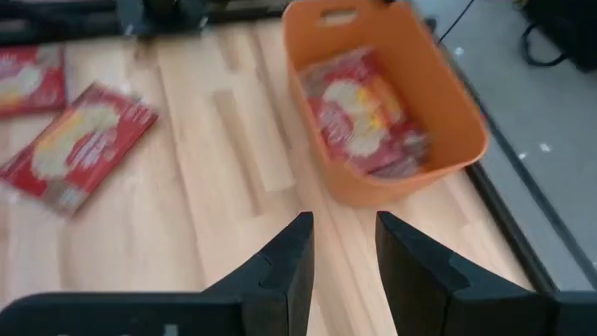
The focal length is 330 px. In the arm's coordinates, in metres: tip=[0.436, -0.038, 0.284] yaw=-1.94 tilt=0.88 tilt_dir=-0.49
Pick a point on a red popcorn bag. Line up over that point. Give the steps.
Red popcorn bag: at (58, 170)
Where the gripper would land: (288, 311)
Gap right in the image ≈ -0.272 m
Gap up in the image ≈ 0.137 m
Image right, in the arm's axes = (cos(yaw), sin(yaw)) = (cos(-1.94), sin(-1.94)) = (-0.361, -0.933)
Image up, in the arm's axes = (-sin(yaw), cos(yaw)) = (0.933, -0.361)
Move = gap right × image right + gap up × image up = -0.272 × (-0.361, -0.933) + 0.137 × (0.933, -0.361) = (0.226, 0.204) m
New position = tip + move = (0.436, -0.038) + (0.226, 0.204) = (0.662, 0.166) m
Distance to move = √(0.226² + 0.204²) = 0.304 m
Lined up before moving (within 0.02 m)? 0.304 ≥ 0.02, so no
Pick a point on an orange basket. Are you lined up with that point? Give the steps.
Orange basket: at (385, 27)
Where the gripper would land: (288, 311)
Gap right in the image ≈ 0.116 m
Gap up in the image ≈ 0.378 m
Image right, in the arm's axes = (cos(yaw), sin(yaw)) = (cos(-1.94), sin(-1.94)) = (-0.361, -0.933)
Image up, in the arm's axes = (-sin(yaw), cos(yaw)) = (0.933, -0.361)
Move = gap right × image right + gap up × image up = 0.116 × (-0.361, -0.933) + 0.378 × (0.933, -0.361) = (0.311, -0.245) m
New position = tip + move = (0.436, -0.038) + (0.311, -0.245) = (0.747, -0.283) m
Distance to move = √(0.311² + (-0.245)²) = 0.396 m
Lined up (within 0.02 m)? 0.396 ≥ 0.02, so no
